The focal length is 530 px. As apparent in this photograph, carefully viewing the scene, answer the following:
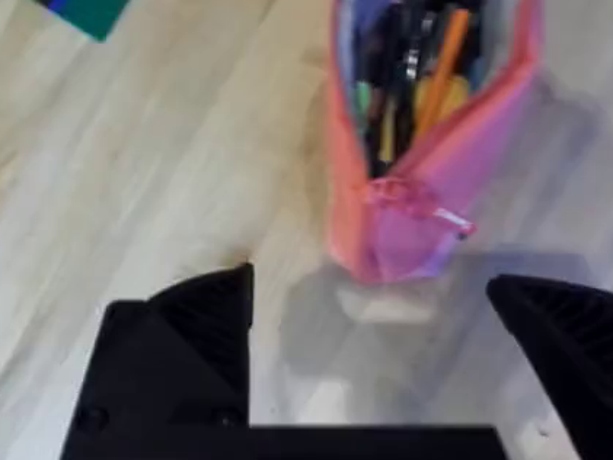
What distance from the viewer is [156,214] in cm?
41.4

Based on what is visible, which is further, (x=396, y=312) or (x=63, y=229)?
(x=63, y=229)

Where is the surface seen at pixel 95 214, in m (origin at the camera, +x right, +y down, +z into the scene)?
(-0.175, -0.013, 0.425)

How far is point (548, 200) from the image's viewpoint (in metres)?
0.36

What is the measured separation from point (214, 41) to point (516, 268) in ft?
0.92

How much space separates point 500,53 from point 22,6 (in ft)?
1.34

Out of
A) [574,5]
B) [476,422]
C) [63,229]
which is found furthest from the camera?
[63,229]

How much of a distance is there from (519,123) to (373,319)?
0.540 feet

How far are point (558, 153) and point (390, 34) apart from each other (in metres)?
0.14

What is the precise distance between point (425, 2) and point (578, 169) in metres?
0.15

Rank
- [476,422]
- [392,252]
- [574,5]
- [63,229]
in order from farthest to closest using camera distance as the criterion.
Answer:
[63,229]
[574,5]
[476,422]
[392,252]

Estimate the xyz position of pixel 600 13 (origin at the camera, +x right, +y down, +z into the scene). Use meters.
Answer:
(0.193, -0.143, 0.376)

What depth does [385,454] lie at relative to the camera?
0.10m

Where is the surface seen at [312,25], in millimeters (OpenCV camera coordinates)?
(4, -156, 411)

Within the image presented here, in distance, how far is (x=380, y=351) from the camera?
0.37 metres

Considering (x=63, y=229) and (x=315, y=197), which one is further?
(x=63, y=229)

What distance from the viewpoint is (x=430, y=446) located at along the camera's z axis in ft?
0.34

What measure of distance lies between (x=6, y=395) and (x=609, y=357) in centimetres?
43.5

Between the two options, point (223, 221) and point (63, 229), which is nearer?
point (223, 221)

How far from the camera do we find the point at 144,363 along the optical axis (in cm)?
13.5

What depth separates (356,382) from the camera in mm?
369

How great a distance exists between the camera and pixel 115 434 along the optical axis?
116 mm

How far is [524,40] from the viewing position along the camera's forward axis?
0.31 metres
